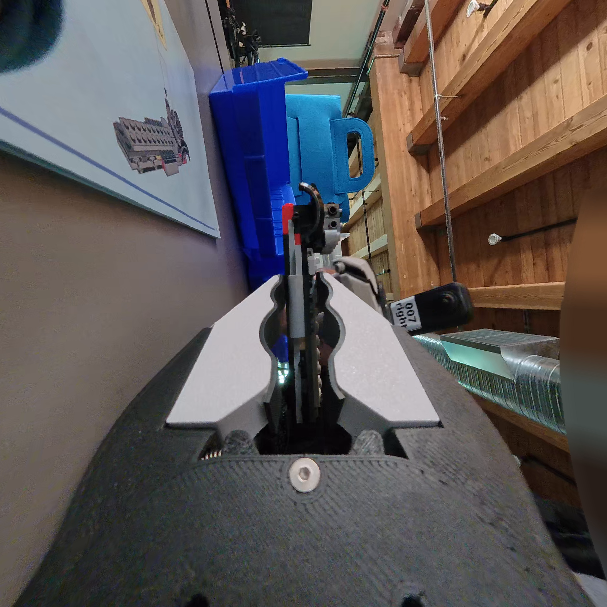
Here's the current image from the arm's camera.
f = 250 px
Prompt: Which sits closer to the camera, the spot at pixel (555, 536) or the spot at pixel (492, 88), in this frame? Answer in a sentence.
Response: The spot at pixel (555, 536) is closer.

Prompt: Tell me how far into the scene the spot at pixel (477, 256) sits, measured from the camera. Answer in a sentence.
Response: It's 3251 mm away.

Prompt: Please report how much more distance separates the camera from the spot at pixel (582, 79) than from the spot at pixel (94, 456). Tell me briefly.
Response: 1958 mm more distance.

Prompt: I'd like the distance from the camera to the spot at pixel (388, 378). Answer in a sentence.
Response: It's about 75 mm away.

Prompt: I'd like the distance from the camera to the spot at pixel (126, 81). Tell me briefly.
Response: 91 mm, roughly.

